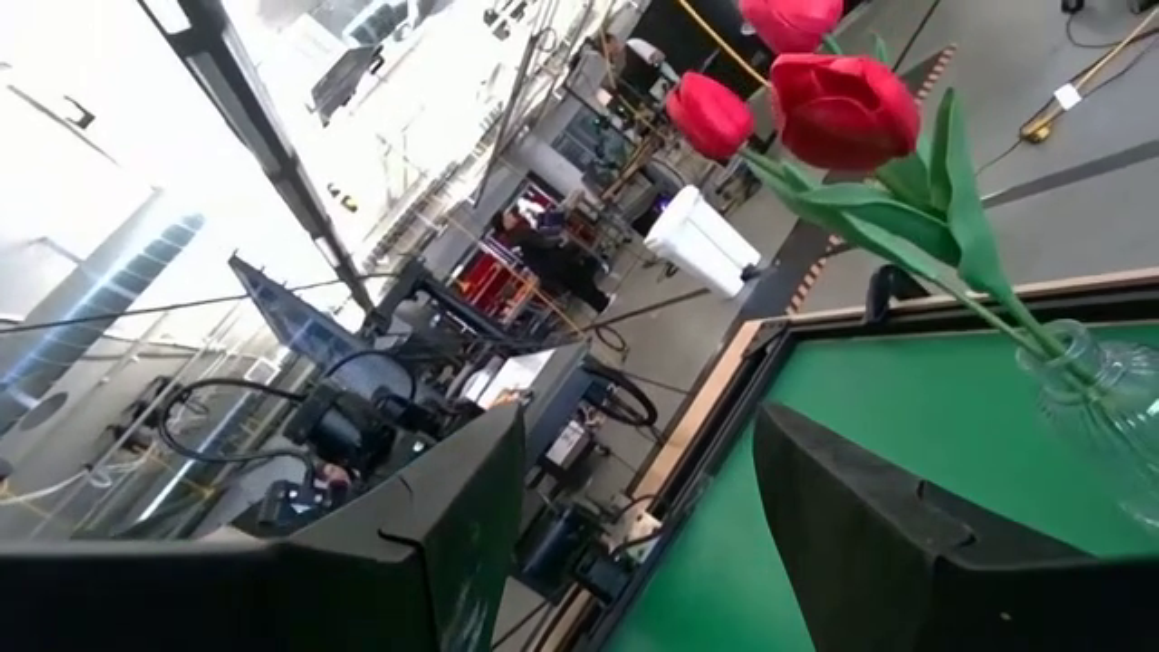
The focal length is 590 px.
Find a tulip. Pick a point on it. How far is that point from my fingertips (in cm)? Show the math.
Where the fingertips would meet: at (643, 428), depth: about 10.9 cm
Tulip: at (846, 116), depth: about 15.0 cm
Forward = object depth - fingertip depth = 15.0 - 10.9 = 4.1 cm
Right of the fingertips: about 5.7 cm
Down from the fingertips: about -7.3 cm
Total distance = sqrt(forward^2 + right^2 + down^2) = sqrt(4.1^2 + 5.7^2 + (-7.3)^2) = 10.1 cm
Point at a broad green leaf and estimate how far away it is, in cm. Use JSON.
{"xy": [859, 200], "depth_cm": 18.6}
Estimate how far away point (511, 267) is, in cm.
480.0
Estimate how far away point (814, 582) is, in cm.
8.2
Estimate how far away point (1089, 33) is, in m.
2.228
